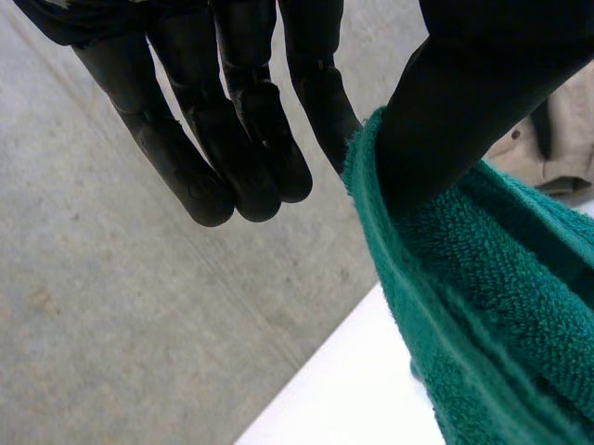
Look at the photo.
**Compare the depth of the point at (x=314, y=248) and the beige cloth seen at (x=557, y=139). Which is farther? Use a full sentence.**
Comparing the beige cloth seen at (x=557, y=139) and the point at (x=314, y=248), the more distant object is the point at (x=314, y=248).

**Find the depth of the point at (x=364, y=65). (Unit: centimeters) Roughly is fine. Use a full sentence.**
From the viewpoint of this photo, the point at (x=364, y=65) is 84 cm away.

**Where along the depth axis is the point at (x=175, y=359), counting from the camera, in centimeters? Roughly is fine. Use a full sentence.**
Looking through the camera, the point at (x=175, y=359) is about 65 cm away.

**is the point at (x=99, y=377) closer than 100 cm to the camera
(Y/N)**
Y

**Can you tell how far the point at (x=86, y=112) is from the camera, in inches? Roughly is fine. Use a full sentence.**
The camera sees the point at (x=86, y=112) at a depth of 25 in.

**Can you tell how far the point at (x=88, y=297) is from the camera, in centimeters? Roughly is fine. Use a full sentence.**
Relative to the camera, the point at (x=88, y=297) sits at a depth of 61 cm.

